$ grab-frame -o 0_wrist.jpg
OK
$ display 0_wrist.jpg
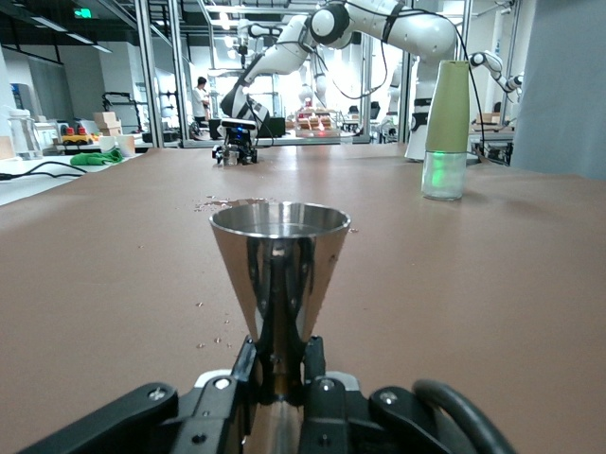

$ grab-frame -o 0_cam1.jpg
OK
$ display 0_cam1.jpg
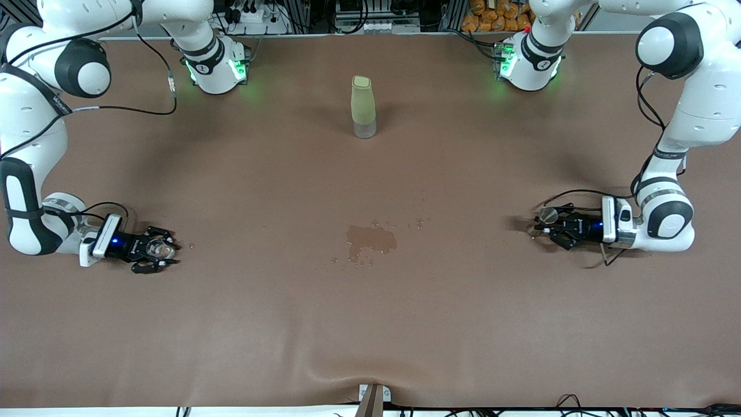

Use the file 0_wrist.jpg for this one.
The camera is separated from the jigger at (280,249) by 4 inches.
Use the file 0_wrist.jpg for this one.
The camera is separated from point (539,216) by 21 inches.
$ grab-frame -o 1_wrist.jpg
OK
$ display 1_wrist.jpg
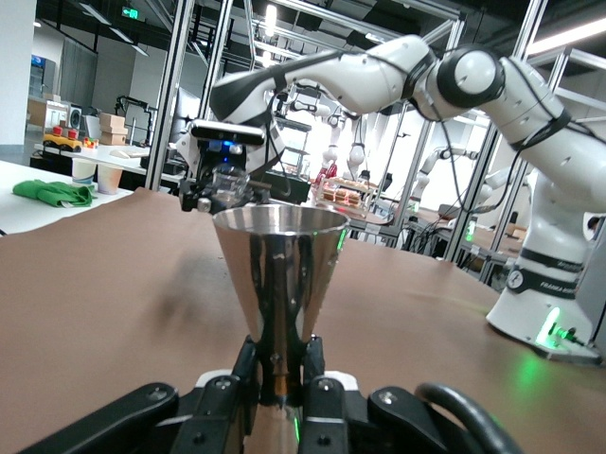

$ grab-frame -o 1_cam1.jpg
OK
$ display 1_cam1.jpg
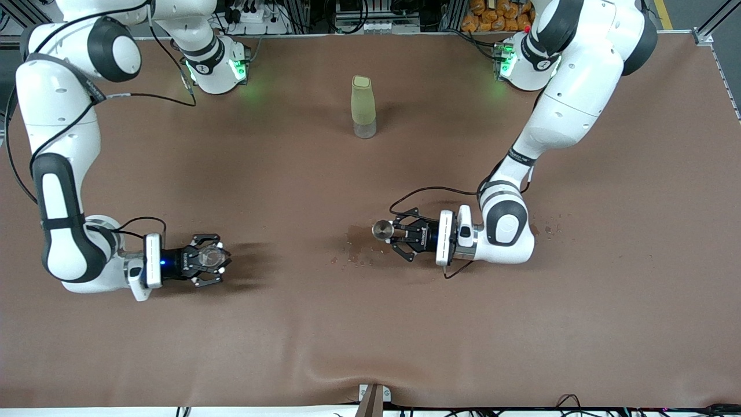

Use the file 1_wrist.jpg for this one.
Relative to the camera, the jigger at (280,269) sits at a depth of 4 inches.
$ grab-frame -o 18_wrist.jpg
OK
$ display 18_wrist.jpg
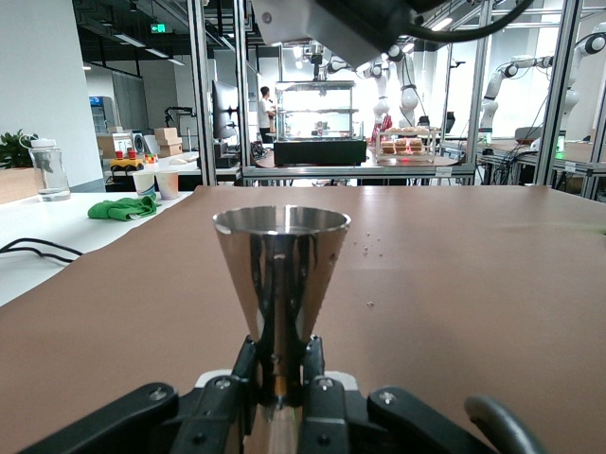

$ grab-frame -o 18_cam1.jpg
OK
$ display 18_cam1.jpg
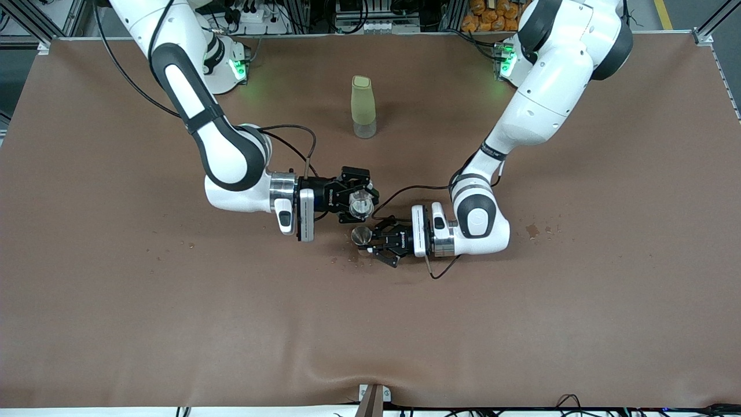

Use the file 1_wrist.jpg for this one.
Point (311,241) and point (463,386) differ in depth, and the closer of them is point (311,241).
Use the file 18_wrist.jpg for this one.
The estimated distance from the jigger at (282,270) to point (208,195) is 44 inches.
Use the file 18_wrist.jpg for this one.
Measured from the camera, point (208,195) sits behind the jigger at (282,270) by 42 inches.
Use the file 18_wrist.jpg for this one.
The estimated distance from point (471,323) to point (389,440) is 14 inches.
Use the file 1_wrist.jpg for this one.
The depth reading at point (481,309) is 36 inches.
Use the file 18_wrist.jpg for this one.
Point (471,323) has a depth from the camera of 16 inches.
